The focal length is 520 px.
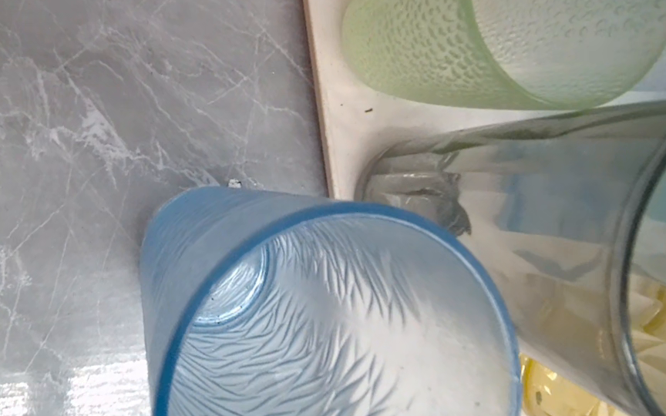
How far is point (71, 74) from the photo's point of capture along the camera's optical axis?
206 millimetres

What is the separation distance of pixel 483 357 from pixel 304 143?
0.472ft

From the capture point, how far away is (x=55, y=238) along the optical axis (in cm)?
21.1

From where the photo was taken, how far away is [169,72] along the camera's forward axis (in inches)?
8.86

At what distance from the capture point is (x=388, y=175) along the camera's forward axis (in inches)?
9.78

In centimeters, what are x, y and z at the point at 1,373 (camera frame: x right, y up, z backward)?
(-14.7, -7.1, -20.7)

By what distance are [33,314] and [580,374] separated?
19.9 cm

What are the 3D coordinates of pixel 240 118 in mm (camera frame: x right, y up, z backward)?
(-44, 40, -243)

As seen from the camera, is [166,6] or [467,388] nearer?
[467,388]

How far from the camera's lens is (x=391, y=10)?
200 mm

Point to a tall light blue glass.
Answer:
(326, 398)

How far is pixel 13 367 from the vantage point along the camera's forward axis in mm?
209

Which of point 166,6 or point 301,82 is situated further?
point 301,82

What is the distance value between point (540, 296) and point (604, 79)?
2.81 inches

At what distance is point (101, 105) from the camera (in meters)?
0.213

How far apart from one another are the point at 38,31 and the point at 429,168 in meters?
0.172

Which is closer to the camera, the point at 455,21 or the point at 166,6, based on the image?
the point at 455,21

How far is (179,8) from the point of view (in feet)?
0.735
